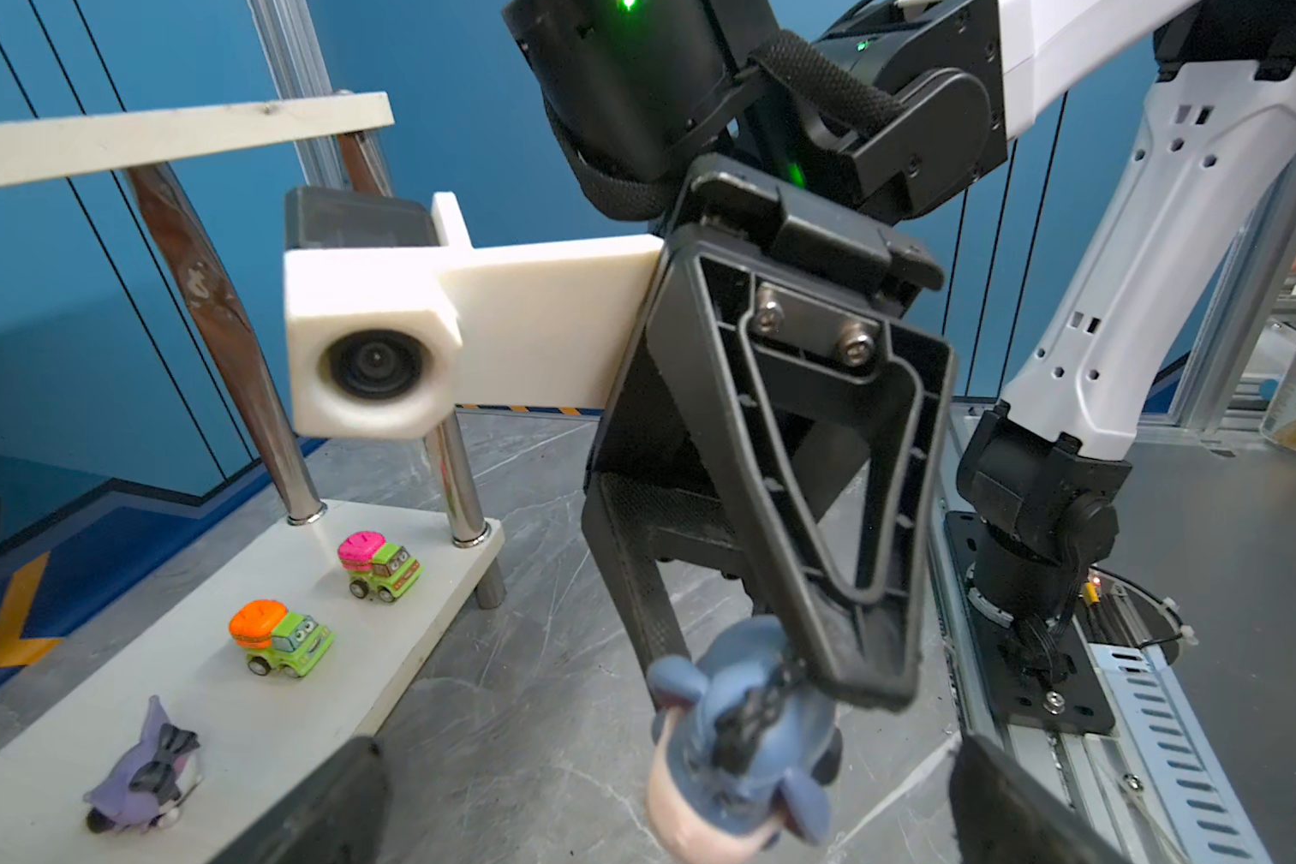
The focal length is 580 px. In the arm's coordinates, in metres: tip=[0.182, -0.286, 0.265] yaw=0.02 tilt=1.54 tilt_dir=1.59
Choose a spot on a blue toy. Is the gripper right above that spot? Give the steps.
Blue toy: pixel (749, 743)
Spot straight below the gripper: (673, 765)
Offset right in the picture ≈ 0.011 m
Offset up in the picture ≈ -0.009 m (as if seen from straight overhead; perspective puts the point's pixel above the landing spot)
Picture right, in the arm's axes = (cos(yaw), sin(yaw)) = (cos(0.02), sin(0.02)) = (1.000, 0.020)
Picture up, in the arm's axes = (-sin(yaw), cos(yaw)) = (-0.020, 1.000)
Move = offset right * picture right + offset up * picture up = 0.011 * (1.000, 0.020) + (-0.009) * (-0.020, 1.000) = (0.011, -0.009) m
Target = tip + move = (0.182, -0.286) + (0.011, -0.009) = (0.193, -0.295) m
Length of the move = sqrt(0.011^2 + (-0.009)^2) = 0.014 m
Lined up (within 0.02 m)? 0.014 < 0.02, so yes
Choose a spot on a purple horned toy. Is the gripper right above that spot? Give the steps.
Purple horned toy: pixel (155, 776)
Spot straight below the gripper: (673, 765)
Offset right in the picture ≈ -0.254 m
Offset up in the picture ≈ 0.107 m
Picture right, in the arm's axes = (cos(yaw), sin(yaw)) = (cos(0.02), sin(0.02)) = (1.000, 0.020)
Picture up, in the arm's axes = (-sin(yaw), cos(yaw)) = (-0.020, 1.000)
Move = offset right * picture right + offset up * picture up = -0.254 * (1.000, 0.020) + 0.107 * (-0.020, 1.000) = (-0.256, 0.102) m
Target = tip + move = (0.182, -0.286) + (-0.256, 0.102) = (-0.074, -0.184) m
Length of the move = sqrt((-0.256)^2 + 0.102^2) = 0.276 m
Lined up (within 0.02 m)? 0.276 >= 0.02, so no
